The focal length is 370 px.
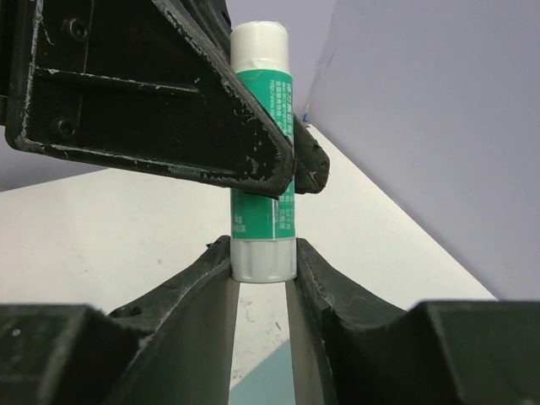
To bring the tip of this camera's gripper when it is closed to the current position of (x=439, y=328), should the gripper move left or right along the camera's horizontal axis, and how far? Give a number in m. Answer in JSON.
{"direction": "right", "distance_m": 0.018}

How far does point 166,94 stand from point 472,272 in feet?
2.194

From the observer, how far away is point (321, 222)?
65.2 centimetres

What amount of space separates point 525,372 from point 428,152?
0.672 metres

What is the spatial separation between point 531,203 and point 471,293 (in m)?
0.172

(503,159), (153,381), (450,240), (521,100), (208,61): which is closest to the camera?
(153,381)

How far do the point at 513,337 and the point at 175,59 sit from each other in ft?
0.324

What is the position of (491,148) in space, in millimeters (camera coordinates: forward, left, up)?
(547, -333, 81)

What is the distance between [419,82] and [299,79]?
280 millimetres

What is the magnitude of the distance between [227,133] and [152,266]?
18.56 inches

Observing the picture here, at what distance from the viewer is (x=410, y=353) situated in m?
0.033

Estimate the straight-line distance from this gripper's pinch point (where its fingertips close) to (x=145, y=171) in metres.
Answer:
0.062

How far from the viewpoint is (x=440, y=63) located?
0.578 metres

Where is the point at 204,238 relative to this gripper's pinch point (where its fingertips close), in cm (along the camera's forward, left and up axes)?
(43.1, 10.0, -3.9)

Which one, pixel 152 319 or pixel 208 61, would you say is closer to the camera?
pixel 152 319

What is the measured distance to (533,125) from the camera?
49.2 centimetres

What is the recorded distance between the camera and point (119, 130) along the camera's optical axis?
109 millimetres

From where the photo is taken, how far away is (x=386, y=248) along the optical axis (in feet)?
2.084

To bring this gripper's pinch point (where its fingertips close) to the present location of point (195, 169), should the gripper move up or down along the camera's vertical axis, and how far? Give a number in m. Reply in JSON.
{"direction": "up", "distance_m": 0.027}

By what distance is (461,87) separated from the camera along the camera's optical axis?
55.9cm

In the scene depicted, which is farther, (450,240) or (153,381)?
(450,240)

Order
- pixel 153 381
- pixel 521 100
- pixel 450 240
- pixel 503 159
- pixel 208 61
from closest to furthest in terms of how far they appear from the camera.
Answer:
1. pixel 153 381
2. pixel 208 61
3. pixel 521 100
4. pixel 503 159
5. pixel 450 240

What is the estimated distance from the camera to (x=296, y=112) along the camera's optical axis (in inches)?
34.71

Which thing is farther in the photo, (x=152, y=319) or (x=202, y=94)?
(x=202, y=94)

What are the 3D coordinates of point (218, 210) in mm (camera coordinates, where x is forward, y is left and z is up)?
(628, 87, -14)

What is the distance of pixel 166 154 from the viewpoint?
103mm

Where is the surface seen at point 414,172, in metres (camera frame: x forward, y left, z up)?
(0.677, -0.268, 0.056)
